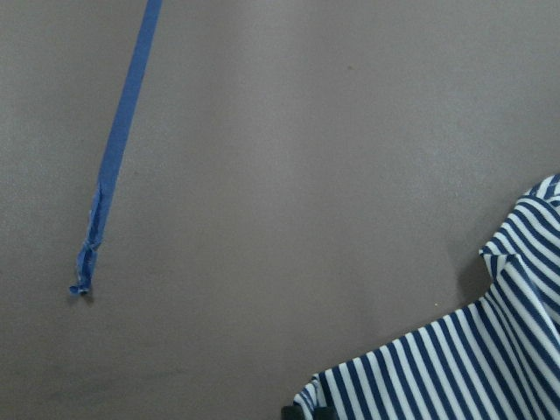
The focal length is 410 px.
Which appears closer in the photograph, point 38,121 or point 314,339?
point 314,339

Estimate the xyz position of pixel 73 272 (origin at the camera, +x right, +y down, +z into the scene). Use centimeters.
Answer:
(-9.4, 2.7, 18.5)

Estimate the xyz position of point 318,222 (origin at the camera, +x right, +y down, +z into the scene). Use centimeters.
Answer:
(1.8, 0.5, 19.4)

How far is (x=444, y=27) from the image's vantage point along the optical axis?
0.246 m

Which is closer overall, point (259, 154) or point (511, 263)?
point (511, 263)

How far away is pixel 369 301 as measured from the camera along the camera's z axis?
0.178 metres

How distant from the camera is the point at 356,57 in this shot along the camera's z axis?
0.236 m

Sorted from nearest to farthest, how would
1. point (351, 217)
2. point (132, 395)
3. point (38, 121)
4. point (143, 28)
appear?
point (132, 395), point (351, 217), point (38, 121), point (143, 28)

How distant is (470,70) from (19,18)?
27.5 cm

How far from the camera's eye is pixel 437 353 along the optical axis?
16.8 centimetres

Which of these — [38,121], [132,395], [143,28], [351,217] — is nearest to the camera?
[132,395]

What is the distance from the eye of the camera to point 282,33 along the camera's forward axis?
24.5cm

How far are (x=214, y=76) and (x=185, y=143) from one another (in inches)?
1.85

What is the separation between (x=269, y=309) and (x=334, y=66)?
14.2 cm

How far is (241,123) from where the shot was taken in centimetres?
21.8

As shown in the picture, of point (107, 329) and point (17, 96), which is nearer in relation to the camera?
point (107, 329)

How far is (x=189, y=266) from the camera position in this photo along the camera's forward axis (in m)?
0.185

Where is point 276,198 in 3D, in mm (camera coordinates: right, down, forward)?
(-2, -7, 199)

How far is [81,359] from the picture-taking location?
0.169m

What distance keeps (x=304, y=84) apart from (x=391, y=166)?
0.068 meters

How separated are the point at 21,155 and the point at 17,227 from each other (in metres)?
0.041

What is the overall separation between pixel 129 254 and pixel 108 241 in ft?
0.042

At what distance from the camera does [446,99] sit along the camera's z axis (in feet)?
0.733
